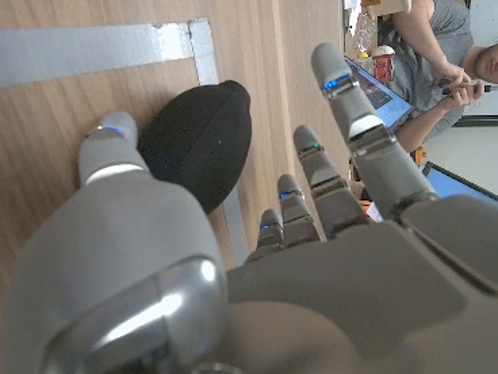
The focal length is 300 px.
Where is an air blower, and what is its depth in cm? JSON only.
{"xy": [198, 141], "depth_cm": 13.3}
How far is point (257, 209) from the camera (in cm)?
25.7
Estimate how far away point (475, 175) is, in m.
1.680
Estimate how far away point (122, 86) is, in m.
0.151
